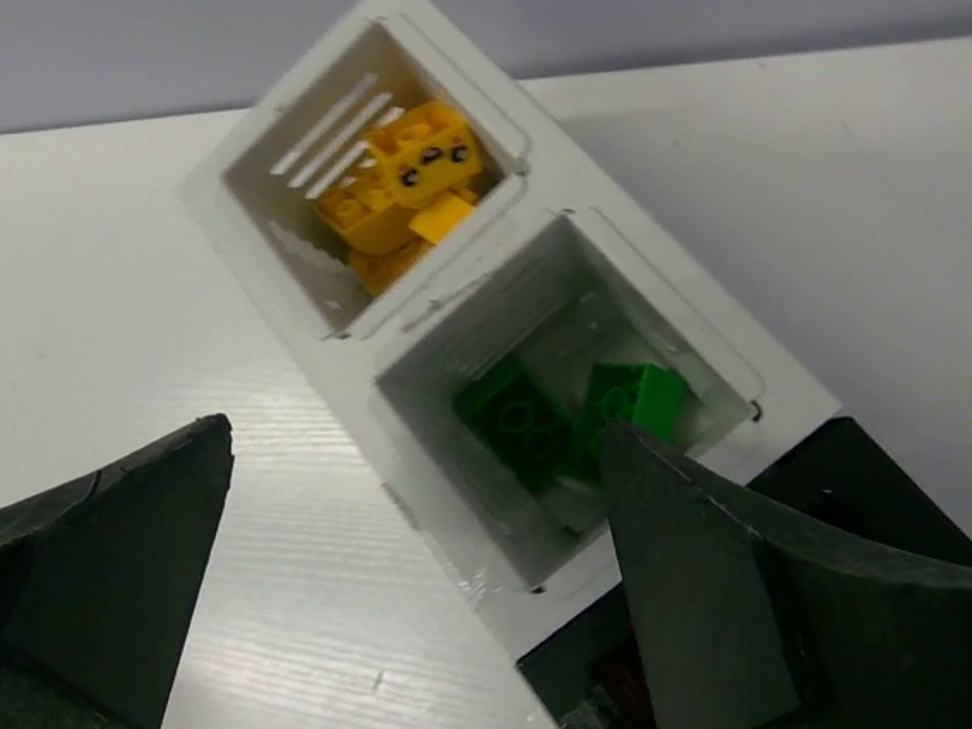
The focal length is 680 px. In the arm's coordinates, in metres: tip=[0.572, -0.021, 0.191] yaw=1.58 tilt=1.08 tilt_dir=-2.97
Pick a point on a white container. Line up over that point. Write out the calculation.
White container: pixel (558, 275)
Where the gripper would land: (521, 451)
Offset right in the picture ≈ 0.023 m
Offset up in the picture ≈ 0.059 m
Picture right, in the arm's axes = (cos(yaw), sin(yaw)) = (cos(1.58), sin(1.58)) = (-0.009, 1.000)
Picture up, in the arm's axes = (-sin(yaw), cos(yaw)) = (-1.000, -0.009)
Move = offset right × picture right + offset up × picture up = 0.023 × (-0.009, 1.000) + 0.059 × (-1.000, -0.009) = (-0.059, 0.022) m
New position = tip + move = (0.572, -0.021) + (-0.059, 0.022) = (0.513, 0.001) m
Distance to move = √((-0.059)² + 0.022²) = 0.063 m
Lined up to begin with (within 0.02 m)? 0.063 ≥ 0.02, so no
